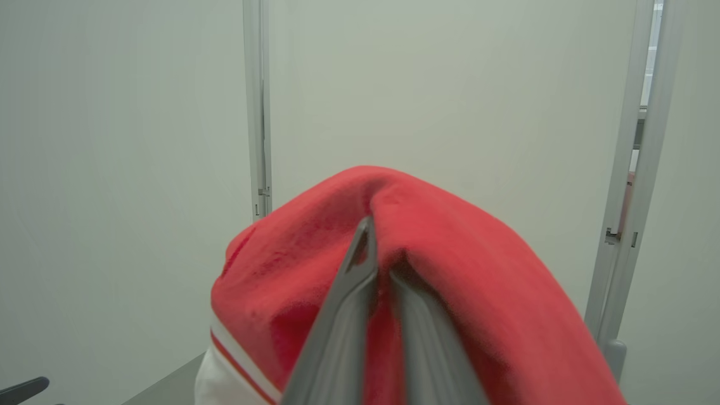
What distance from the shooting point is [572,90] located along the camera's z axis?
0.66m

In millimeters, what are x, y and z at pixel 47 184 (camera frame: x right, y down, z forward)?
(-559, -32, 552)

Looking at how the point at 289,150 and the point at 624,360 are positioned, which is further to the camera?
the point at 289,150

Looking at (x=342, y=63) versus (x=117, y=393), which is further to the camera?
(x=342, y=63)

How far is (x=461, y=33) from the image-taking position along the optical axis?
0.75 m

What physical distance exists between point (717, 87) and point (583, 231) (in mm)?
378

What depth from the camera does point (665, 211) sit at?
61.1cm

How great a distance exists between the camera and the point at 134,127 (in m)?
0.67

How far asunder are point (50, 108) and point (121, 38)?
198 mm

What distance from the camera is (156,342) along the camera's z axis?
747 millimetres

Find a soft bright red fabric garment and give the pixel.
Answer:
(468, 277)

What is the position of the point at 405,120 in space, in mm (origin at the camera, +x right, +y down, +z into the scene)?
(127, -224, 839)

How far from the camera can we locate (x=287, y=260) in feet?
0.45

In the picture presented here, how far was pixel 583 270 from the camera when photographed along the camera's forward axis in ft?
2.29

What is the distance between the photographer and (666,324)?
2.065 ft

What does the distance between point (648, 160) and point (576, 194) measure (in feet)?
0.50

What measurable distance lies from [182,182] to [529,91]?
2.823 feet
